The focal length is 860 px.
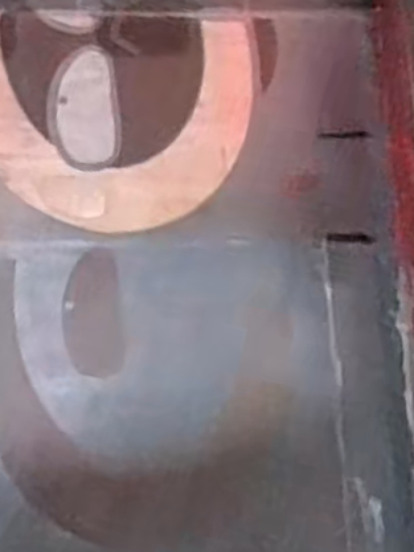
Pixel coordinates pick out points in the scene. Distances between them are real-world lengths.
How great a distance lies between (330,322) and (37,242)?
161mm

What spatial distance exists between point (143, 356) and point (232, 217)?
89 mm

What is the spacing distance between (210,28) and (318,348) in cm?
19.2

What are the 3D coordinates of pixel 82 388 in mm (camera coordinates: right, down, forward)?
(-64, 57, 452)

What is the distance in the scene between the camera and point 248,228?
0.474m

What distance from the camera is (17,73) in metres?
0.485

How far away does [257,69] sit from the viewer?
49.0cm

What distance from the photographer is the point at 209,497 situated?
45.3cm

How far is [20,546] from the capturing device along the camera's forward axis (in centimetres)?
43.6

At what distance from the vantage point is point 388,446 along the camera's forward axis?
17.94 inches

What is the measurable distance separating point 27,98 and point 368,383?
243 millimetres

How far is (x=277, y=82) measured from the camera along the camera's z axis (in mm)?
490

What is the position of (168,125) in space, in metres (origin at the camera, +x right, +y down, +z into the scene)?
(-0.022, -0.086, 0.484)

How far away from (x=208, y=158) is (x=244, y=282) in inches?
2.87

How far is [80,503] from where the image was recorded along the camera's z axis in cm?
44.4

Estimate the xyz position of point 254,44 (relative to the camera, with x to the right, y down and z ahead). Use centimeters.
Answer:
(2.8, -13.5, 49.3)

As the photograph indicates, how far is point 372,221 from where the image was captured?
18.64 inches

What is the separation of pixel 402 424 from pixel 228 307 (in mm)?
105
